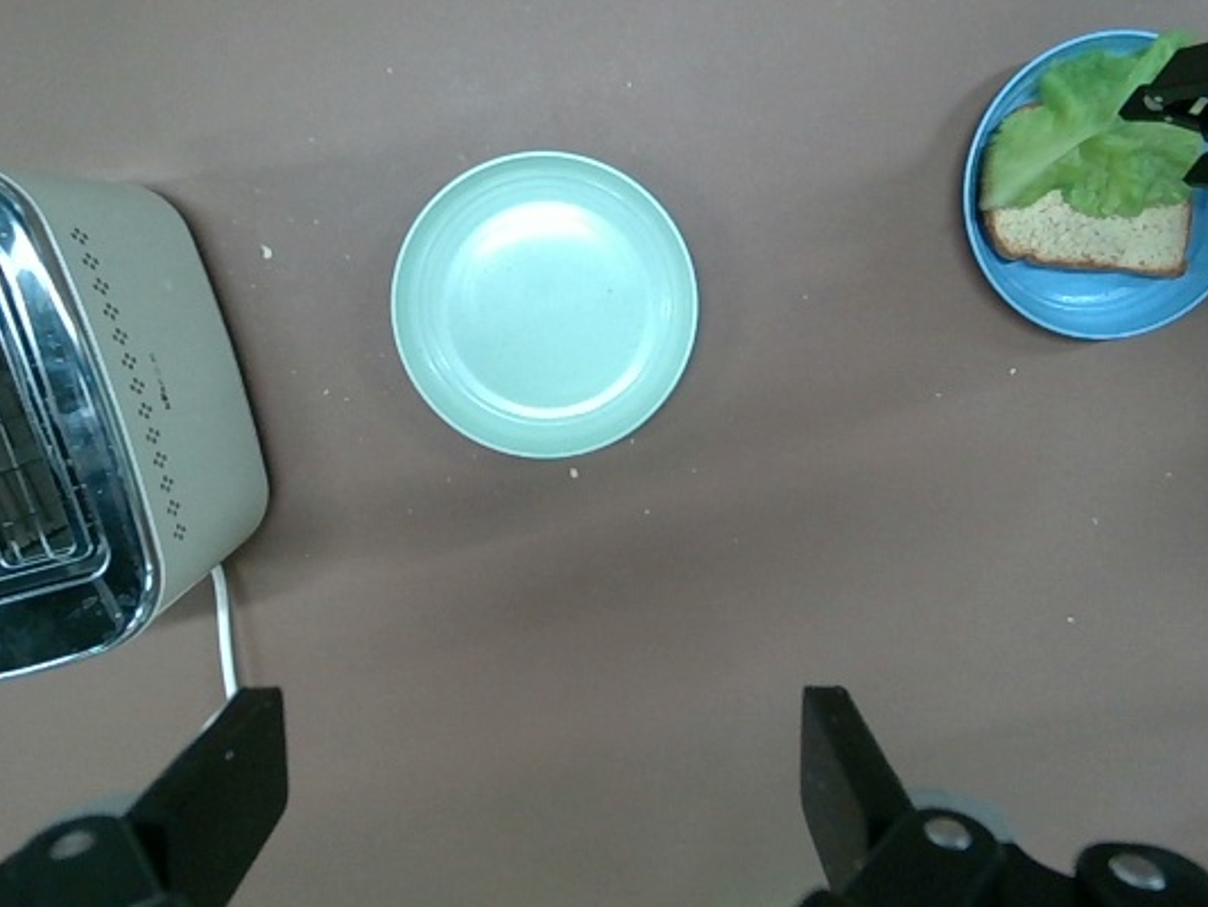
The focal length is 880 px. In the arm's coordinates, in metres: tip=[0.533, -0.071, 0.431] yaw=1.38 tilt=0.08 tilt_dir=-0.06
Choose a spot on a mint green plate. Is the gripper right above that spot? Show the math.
Mint green plate: pixel (544, 301)
Going straight down, the gripper lands at: (580, 358)
Offset right in the picture ≈ -0.024 m
Offset up in the picture ≈ 0.038 m
Picture right, in the arm's axes = (cos(yaw), sin(yaw)) = (cos(1.38), sin(1.38)) = (0.190, 0.982)
Picture up, in the arm's axes = (-sin(yaw), cos(yaw)) = (-0.982, 0.190)
Move = offset right × picture right + offset up × picture up = -0.024 × (0.190, 0.982) + 0.038 × (-0.982, 0.190) = (-0.042, -0.016) m
Target = tip + move = (0.533, -0.071) + (-0.042, -0.016) = (0.491, -0.087) m
Distance to move = √((-0.042)² + (-0.016)²) = 0.045 m
Lined up (within 0.02 m)? 0.045 ≥ 0.02, so no
